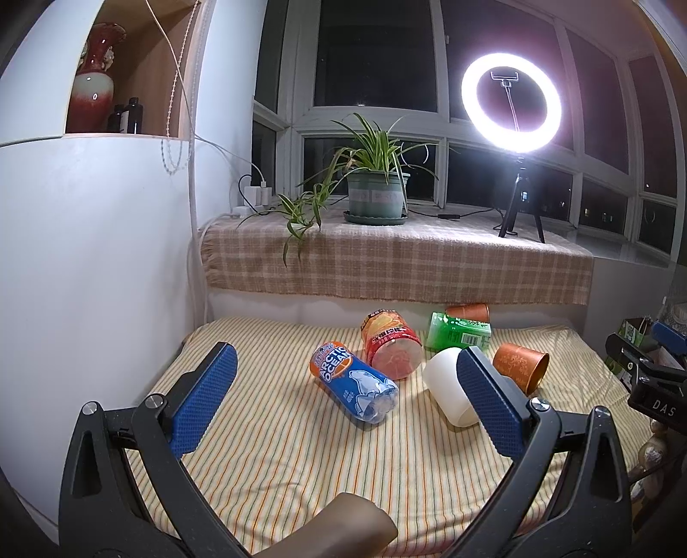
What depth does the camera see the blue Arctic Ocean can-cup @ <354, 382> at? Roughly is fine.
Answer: 12 inches
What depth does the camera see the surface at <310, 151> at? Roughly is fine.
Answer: 47 inches
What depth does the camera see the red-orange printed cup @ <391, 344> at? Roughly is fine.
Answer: 14 inches
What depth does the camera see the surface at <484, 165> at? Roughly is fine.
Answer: 43 inches
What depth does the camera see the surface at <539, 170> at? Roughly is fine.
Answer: 42 inches
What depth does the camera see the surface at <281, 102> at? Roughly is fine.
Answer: 40 inches
